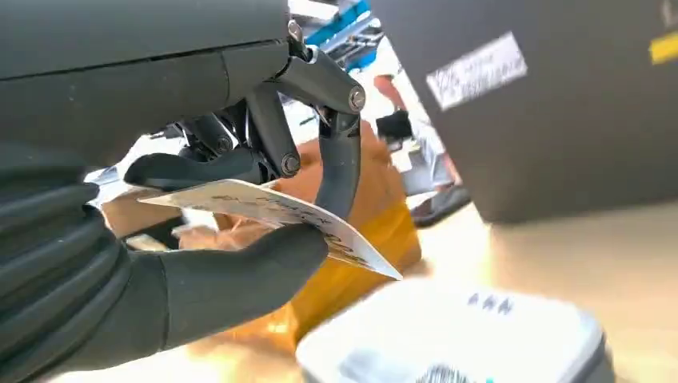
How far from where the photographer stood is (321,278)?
22.3 cm

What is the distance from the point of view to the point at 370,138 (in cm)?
28.6
